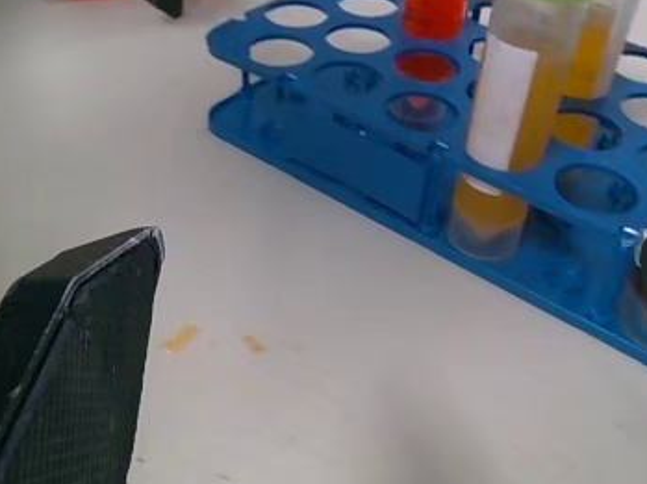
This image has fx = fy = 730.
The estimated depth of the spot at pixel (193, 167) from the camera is 12.1in.
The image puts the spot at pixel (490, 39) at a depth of 8.9in.
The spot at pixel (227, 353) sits 9.2in from the camera.
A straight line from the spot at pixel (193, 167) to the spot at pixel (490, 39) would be 5.4in long.
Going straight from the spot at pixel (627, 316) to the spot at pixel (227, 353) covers 5.3in.
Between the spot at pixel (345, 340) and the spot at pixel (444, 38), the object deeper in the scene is the spot at pixel (444, 38).
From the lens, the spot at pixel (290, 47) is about 13.3in away.
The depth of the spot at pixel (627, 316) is 9.7in.
